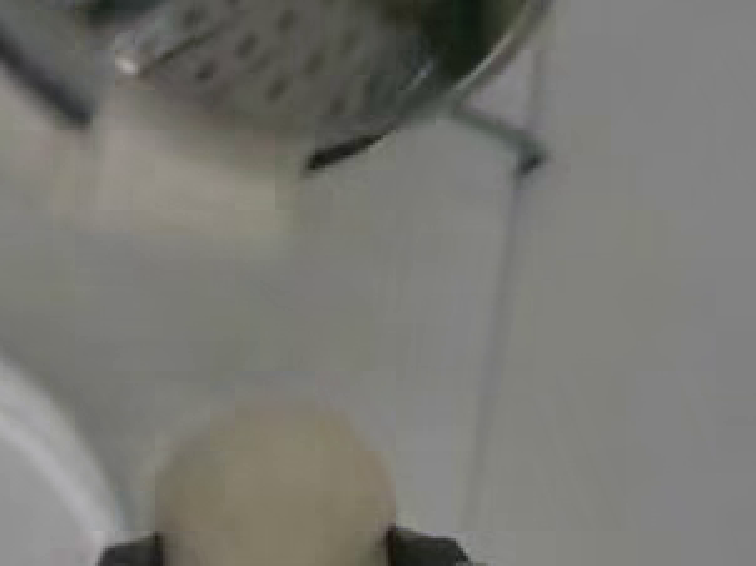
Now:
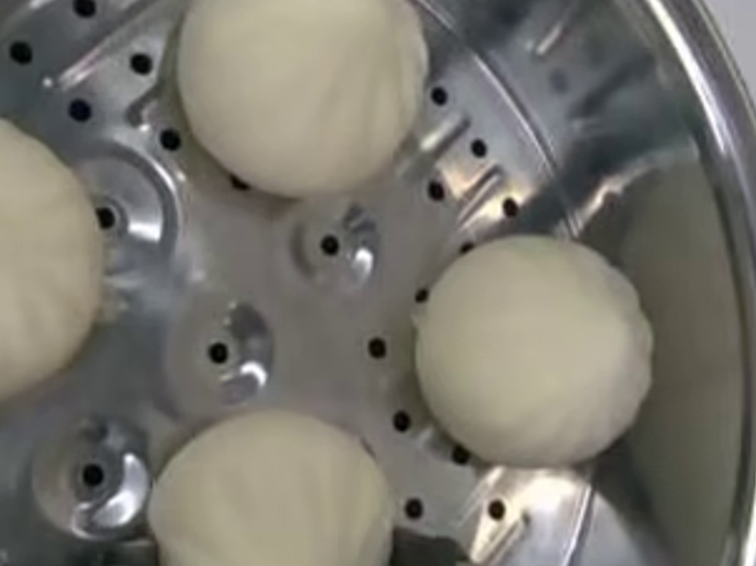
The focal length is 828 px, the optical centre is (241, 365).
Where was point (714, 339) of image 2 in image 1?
out of view
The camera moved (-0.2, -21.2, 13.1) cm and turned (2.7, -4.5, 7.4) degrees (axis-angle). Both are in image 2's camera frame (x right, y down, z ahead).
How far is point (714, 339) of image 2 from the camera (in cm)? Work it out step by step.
Match in image 1: out of view, so can't triangulate
Estimated depth ≈ 23.4 cm
